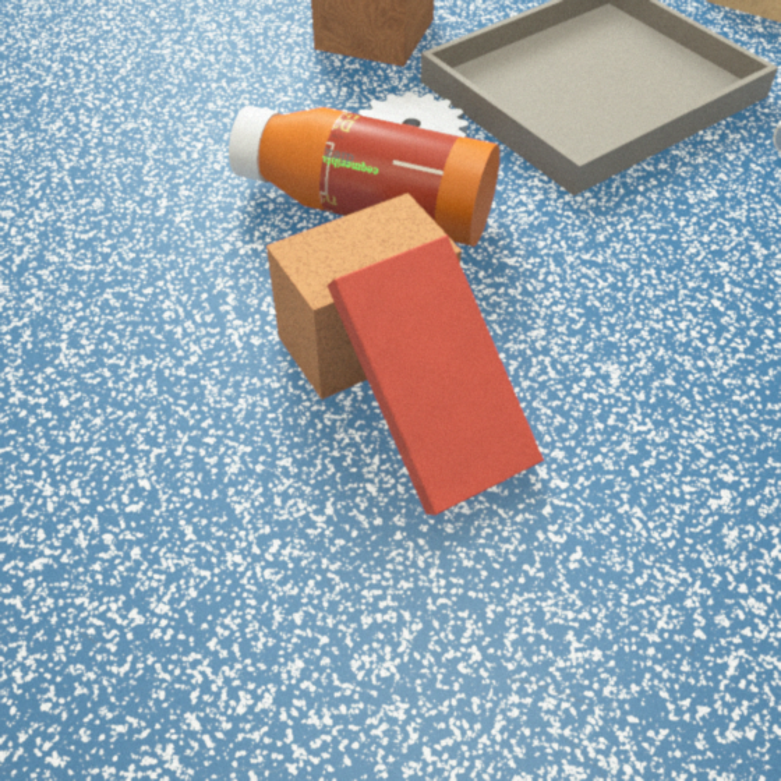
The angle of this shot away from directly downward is 40 deg.
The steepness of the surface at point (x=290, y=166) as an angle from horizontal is 70 deg.
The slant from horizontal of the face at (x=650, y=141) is 90 deg.
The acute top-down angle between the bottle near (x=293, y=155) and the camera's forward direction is 70 deg.
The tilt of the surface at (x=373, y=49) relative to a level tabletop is 90 deg.
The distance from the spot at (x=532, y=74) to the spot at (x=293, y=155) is 158 mm.
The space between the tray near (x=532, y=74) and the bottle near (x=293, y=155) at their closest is 33 mm.
